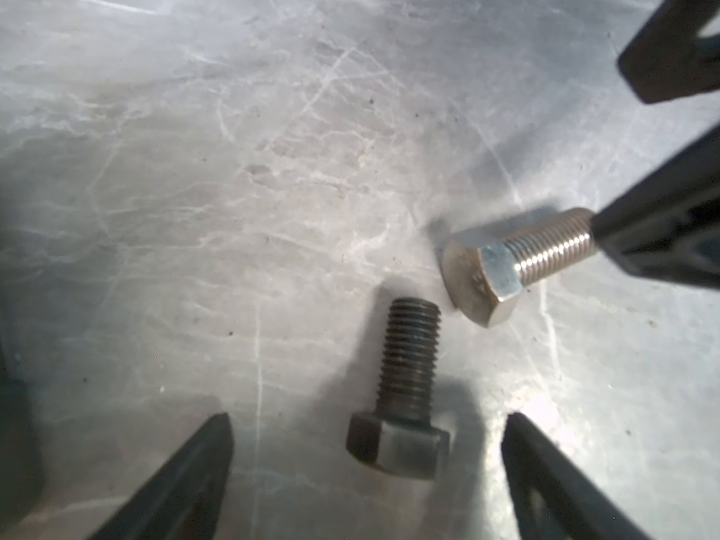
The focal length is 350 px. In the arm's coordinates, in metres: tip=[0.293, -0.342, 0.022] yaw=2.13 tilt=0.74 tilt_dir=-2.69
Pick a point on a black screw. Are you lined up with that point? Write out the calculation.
Black screw: at (400, 388)
Spot straight below the gripper: (366, 436)
Offset right in the image ~ 0.008 m
Offset up in the image ~ 0.013 m
Image right, in the arm's axes = (cos(yaw), sin(yaw)) = (cos(2.13), sin(2.13)) = (-0.531, 0.848)
Image up, in the arm's axes = (-sin(yaw), cos(yaw)) = (-0.848, -0.531)
Move = offset right * image right + offset up * image up = 0.008 * (-0.531, 0.848) + 0.013 * (-0.848, -0.531) = (-0.015, 0.000) m
New position = tip + move = (0.293, -0.342) + (-0.015, 0.000) = (0.278, -0.342) m
Distance to move = sqrt((-0.015)**2 + 0.000**2) = 0.015 m
Lined up (within 0.02 m)? 0.015 < 0.02, so yes
